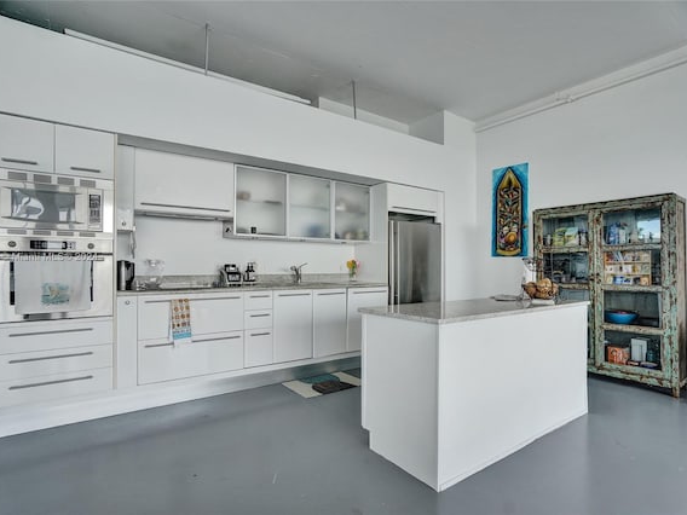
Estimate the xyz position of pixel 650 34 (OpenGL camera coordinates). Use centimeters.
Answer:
(270, 197, -335)

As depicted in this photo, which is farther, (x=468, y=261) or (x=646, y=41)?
(x=468, y=261)

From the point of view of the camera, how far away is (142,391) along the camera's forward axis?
2.82 metres

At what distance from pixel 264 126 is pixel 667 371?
4188 mm

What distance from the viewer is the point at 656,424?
8.94 feet

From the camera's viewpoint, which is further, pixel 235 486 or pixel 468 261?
pixel 468 261

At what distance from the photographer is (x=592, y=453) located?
90.8 inches

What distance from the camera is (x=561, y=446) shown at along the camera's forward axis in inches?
94.2

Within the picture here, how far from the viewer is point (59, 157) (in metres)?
2.53

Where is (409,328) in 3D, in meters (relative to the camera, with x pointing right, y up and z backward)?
(0.36, -0.39, -2.03)

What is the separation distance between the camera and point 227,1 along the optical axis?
281cm

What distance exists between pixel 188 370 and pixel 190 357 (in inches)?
4.3

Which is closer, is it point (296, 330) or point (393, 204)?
point (296, 330)

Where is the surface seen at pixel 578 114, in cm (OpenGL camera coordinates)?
(267, 163, -429)

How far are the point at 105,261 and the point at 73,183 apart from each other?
601 millimetres

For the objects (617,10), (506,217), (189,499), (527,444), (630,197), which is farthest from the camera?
(506,217)

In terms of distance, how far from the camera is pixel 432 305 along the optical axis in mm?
2524

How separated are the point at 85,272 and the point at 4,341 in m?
0.63

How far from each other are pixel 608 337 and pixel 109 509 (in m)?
4.28

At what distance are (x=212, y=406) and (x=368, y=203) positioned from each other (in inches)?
113

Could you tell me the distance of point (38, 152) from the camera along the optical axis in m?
2.46

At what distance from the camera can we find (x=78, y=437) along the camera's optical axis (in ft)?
8.00

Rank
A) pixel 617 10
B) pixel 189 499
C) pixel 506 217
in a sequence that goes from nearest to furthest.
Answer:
pixel 189 499 < pixel 617 10 < pixel 506 217
